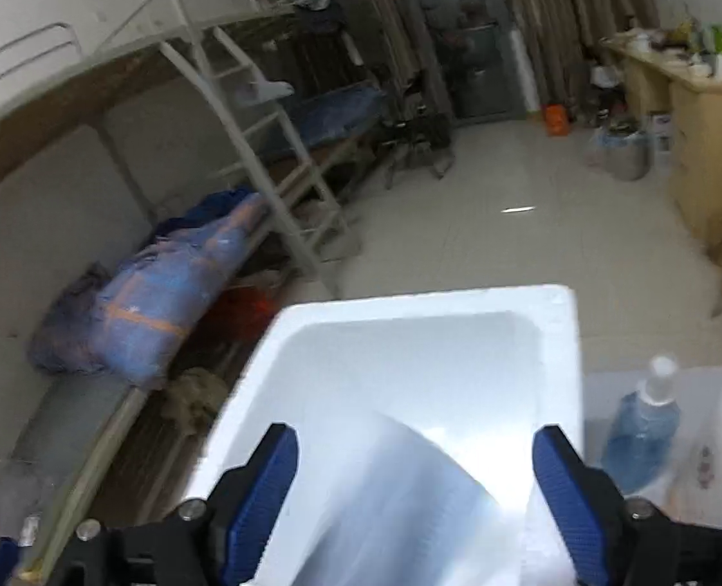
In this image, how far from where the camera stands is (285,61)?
3402 mm

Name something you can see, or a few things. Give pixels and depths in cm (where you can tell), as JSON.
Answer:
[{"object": "blurred blue face mask", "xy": [394, 538]}, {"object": "box", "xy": [433, 352], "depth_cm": 21.2}]

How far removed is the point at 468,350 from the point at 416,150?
3205 millimetres

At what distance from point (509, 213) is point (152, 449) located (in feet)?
6.92

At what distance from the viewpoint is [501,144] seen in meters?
2.84

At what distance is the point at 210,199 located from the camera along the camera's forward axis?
70.94 inches

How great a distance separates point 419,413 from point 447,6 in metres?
3.73

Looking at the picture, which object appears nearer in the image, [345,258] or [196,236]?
[196,236]

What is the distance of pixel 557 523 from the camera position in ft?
0.25

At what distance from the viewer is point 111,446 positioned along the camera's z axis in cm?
103.0

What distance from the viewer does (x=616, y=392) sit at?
0.28 metres

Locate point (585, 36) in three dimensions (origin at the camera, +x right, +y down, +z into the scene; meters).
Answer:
(1.735, -2.188, 2.352)

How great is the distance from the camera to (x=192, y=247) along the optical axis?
1.34 meters

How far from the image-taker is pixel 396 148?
2.99 m

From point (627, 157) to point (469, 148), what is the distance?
1413mm

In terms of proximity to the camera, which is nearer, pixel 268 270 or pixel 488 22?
pixel 268 270

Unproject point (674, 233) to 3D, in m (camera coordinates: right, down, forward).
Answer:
(1.434, -0.319, 1.396)
